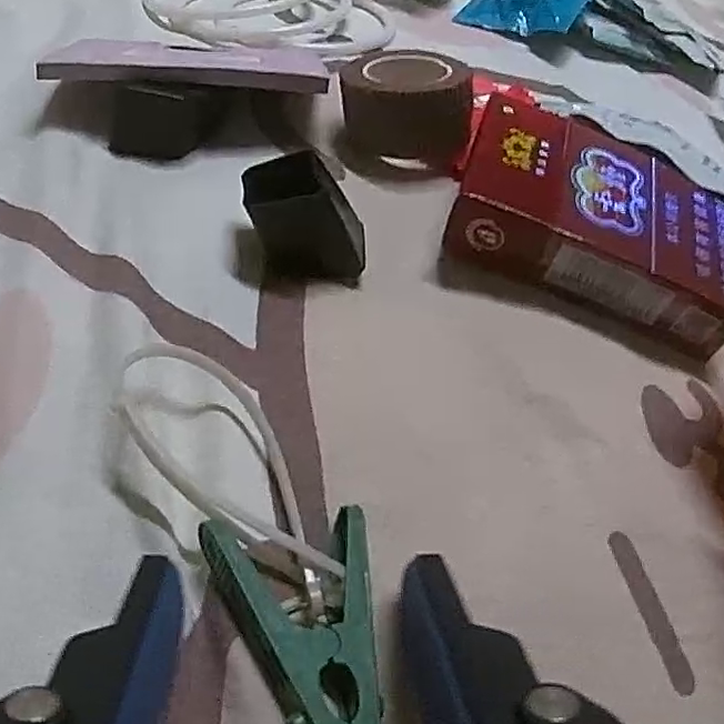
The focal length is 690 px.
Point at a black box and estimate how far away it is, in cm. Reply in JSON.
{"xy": [304, 210], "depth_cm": 16.2}
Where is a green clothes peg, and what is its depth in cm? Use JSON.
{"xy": [310, 649], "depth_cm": 10.9}
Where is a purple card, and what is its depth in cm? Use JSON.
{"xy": [181, 67], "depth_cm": 19.1}
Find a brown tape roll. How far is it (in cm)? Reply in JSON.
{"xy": [403, 103], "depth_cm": 18.9}
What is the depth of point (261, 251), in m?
0.181
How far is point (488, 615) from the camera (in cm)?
12.7
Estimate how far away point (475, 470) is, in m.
0.146
